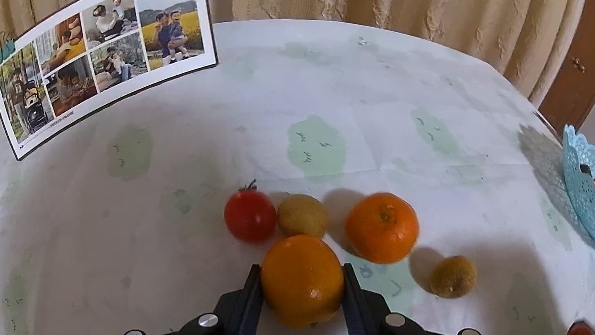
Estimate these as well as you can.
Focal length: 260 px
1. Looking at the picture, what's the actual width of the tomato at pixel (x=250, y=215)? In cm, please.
roughly 2.7 cm
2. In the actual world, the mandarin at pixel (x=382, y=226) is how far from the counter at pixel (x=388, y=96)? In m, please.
roughly 0.185 m
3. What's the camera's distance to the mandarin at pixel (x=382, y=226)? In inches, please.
roughly 4.7 in
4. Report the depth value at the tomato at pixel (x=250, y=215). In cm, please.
roughly 12.5 cm
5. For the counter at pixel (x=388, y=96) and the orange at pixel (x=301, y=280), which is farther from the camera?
the counter
